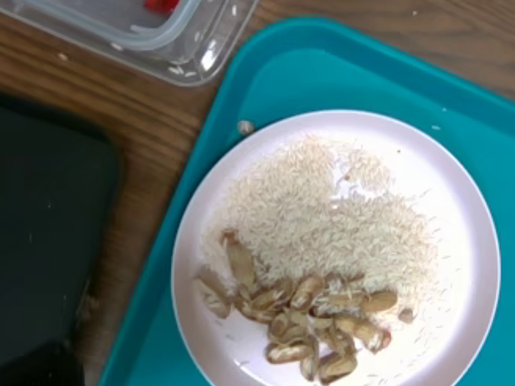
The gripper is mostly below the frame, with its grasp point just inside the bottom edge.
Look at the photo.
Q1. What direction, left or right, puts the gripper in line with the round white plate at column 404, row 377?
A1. right

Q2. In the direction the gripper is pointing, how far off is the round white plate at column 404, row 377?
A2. 0.154 m

